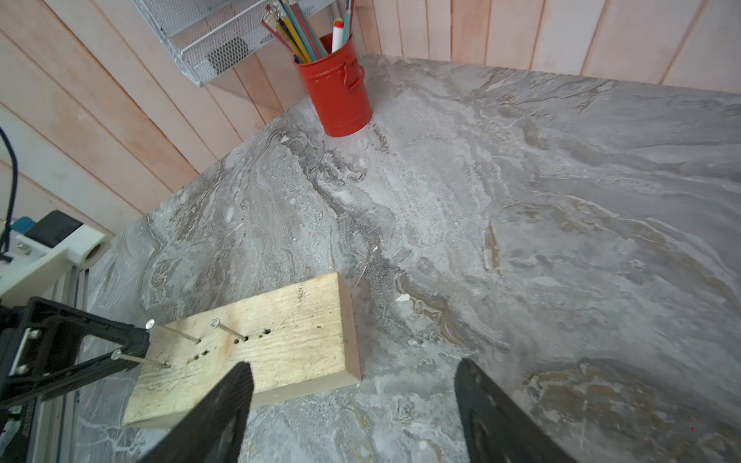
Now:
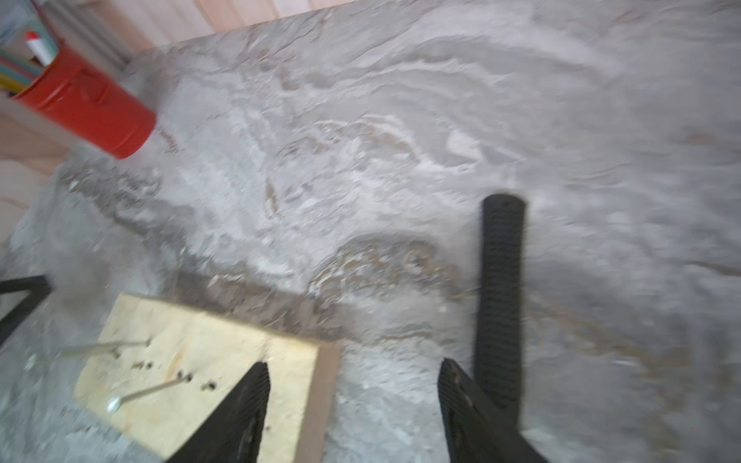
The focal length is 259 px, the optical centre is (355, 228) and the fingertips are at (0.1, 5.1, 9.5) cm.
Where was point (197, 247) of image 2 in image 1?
[391, 253]
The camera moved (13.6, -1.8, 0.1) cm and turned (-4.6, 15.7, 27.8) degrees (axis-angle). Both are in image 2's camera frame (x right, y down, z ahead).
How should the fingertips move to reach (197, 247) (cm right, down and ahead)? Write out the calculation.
Match in image 1: (391, 253)
Lens distortion: small
With the camera's turn undone = (391, 253) rotated by (4.6, -15.7, -27.8) degrees = (325, 230)
Parallax in x = 325 − 197 = 128 px
Pixels from centre = 325 − 355 = -30 px
Depth = (focal length × move right − pixels from centre × move ahead) ÷ parallax = (259 × 13.6 − (-30) × 0.1) ÷ 128 = (3522.4 − (-3)) ÷ 128 = 3525.4 ÷ 128 = 27.5 cm
Right of the camera = (x − centre x) × depth ÷ focal length = (197 − 355) × 27.5 ÷ 259 = -16.8 cm
Down from the camera = (y − centre y) × depth ÷ focal length = (247 − 228) × 27.5 ÷ 259 = 2.0 cm
Offset = (right, down, depth) − fingertips = (-16.8, 2.0, 27.5) − (0.1, 5.1, 9.5) = (-16.9, -3.1, 18.0) cm
If I closed now, would that point be between the fingertips? no
